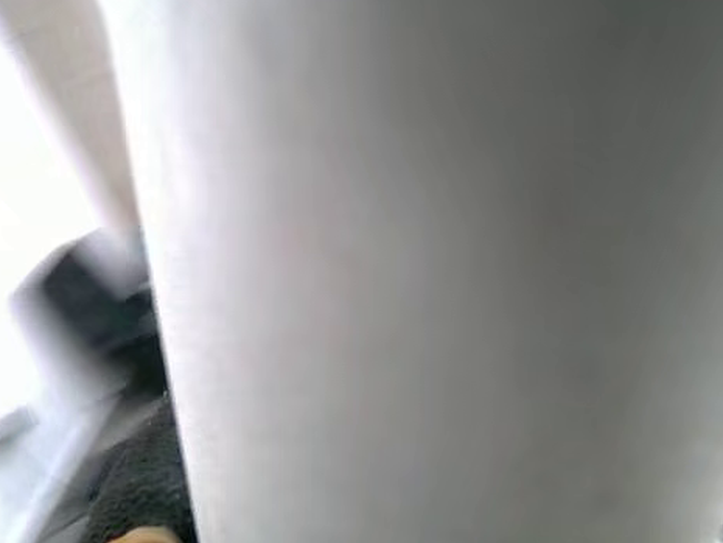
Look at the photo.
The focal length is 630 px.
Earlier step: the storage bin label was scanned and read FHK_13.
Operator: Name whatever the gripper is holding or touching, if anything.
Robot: I can't tell, because the gripper's grip isn't clearly visible and a grey surface blocks most of the view.
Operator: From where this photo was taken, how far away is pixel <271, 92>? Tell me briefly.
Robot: Close to 0.046 m.
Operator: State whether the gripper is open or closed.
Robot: Can't tell from this view
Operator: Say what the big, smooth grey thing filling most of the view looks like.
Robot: It looks like a plain, flat grey surface seen very close up, but I can't tell what object it belongs to.
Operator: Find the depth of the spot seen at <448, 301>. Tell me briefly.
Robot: Somewhere near 0.047 m.
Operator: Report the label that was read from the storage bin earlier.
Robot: The storage bin label read FHK_13.
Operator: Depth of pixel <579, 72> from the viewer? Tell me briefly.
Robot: Maybe 0.044 m.
